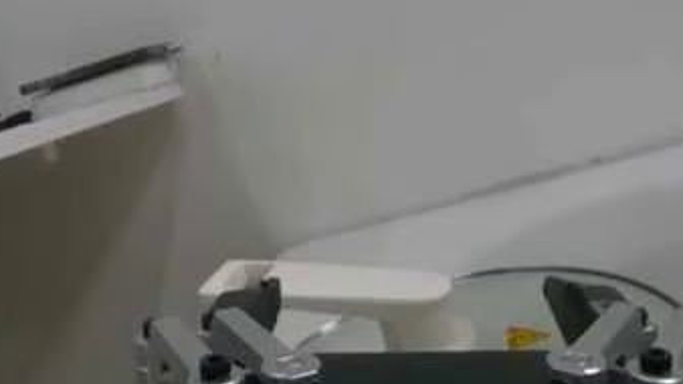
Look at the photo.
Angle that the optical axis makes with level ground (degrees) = 13
